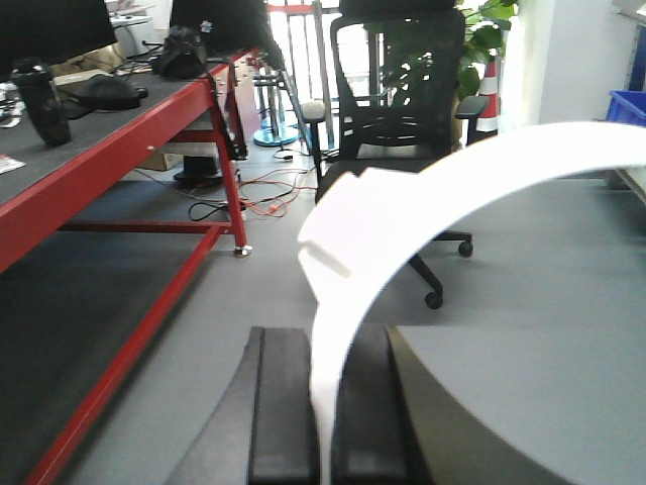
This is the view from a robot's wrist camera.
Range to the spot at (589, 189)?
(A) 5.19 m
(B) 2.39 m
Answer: B
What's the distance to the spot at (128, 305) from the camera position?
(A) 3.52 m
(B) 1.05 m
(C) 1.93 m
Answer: C
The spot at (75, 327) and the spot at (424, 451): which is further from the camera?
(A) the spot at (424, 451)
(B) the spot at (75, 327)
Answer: B
